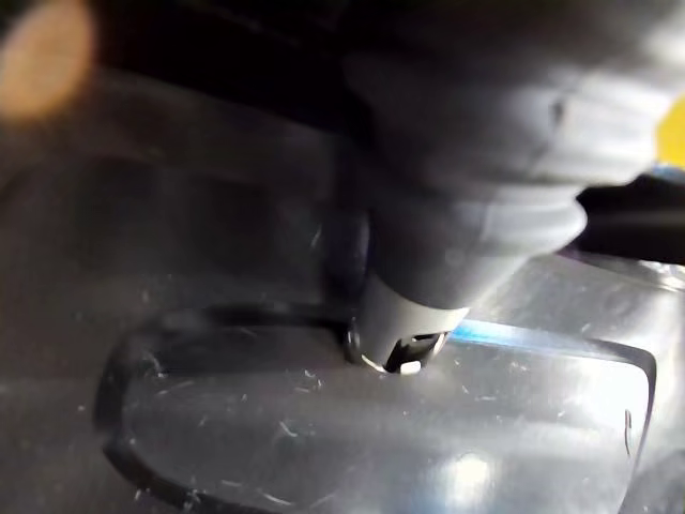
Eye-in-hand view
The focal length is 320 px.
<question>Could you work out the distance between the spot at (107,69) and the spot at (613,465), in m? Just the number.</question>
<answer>0.256</answer>
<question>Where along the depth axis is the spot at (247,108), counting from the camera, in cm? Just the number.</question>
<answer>11.3</answer>
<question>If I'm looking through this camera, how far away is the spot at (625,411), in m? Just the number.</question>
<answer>0.149</answer>
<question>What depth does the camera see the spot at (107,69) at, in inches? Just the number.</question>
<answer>4.2</answer>
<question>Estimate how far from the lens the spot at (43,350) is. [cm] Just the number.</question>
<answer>10.0</answer>
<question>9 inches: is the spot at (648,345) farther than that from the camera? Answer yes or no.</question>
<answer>no</answer>
